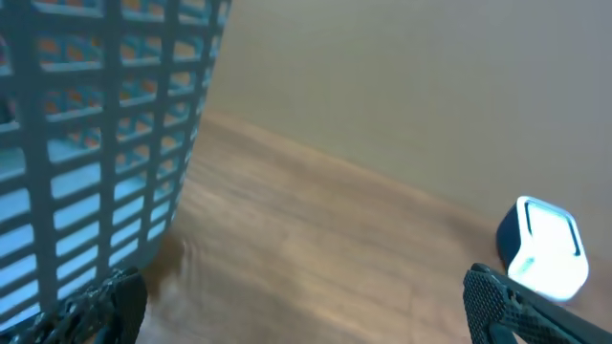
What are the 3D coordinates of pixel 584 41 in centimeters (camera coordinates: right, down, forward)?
(40.6, -19.2, 44.9)

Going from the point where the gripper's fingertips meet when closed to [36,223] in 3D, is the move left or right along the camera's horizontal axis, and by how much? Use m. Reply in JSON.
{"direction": "left", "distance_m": 0.135}

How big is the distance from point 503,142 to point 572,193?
0.15 metres

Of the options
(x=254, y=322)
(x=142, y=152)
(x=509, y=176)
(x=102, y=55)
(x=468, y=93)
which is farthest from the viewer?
(x=509, y=176)

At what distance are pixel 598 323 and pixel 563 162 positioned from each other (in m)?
0.25

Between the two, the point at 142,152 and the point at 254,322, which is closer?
the point at 142,152

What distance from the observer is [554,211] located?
470 mm

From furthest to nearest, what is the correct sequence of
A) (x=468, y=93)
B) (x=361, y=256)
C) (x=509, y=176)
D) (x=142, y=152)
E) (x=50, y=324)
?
(x=509, y=176), (x=468, y=93), (x=361, y=256), (x=142, y=152), (x=50, y=324)

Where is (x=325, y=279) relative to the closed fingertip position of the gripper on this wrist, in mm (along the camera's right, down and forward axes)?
(22, 86, 251)

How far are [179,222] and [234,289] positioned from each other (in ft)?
0.37

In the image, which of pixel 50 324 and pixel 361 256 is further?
pixel 361 256

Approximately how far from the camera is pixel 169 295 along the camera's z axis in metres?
0.28

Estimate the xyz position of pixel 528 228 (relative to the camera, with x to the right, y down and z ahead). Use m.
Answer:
(0.316, 0.080, 0.438)

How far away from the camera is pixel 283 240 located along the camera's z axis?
0.38 metres

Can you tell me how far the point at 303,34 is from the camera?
55.7 centimetres

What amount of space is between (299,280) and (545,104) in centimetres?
48.1

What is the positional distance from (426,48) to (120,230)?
0.50 m

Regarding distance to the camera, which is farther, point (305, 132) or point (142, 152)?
point (305, 132)

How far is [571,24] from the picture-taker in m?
0.45

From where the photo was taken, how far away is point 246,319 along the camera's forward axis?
0.28 m

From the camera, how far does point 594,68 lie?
45.9 cm

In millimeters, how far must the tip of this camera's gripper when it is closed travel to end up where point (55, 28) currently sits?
133

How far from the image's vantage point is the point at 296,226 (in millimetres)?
412

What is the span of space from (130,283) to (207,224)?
29.3cm

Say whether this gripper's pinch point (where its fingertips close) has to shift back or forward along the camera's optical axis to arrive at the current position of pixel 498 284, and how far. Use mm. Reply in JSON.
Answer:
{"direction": "back", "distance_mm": 17}

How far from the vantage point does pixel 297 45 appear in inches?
22.32

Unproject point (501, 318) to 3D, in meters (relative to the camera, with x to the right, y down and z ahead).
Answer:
(0.046, 0.035, 0.073)
